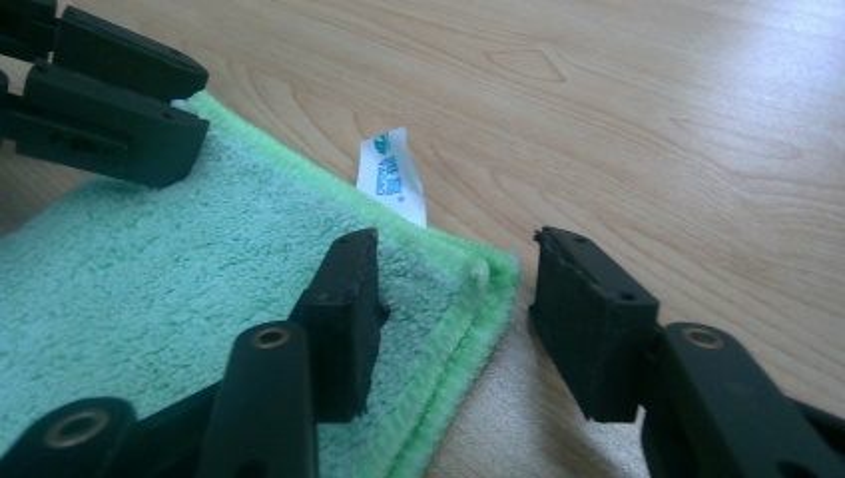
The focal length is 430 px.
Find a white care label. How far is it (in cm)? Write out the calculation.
Location: (393, 176)
Opposite edges: (361, 192), (419, 175)
Span in the image = √((419 - 361)² + (192 - 175)²) = 60 px
Actual span ≈ 1.4 cm
Distance = focal length · actual span / span in the image = 430 · 1.4 / 60 = 10.0 cm
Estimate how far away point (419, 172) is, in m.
0.135
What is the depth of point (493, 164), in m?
0.134
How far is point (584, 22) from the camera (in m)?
0.167
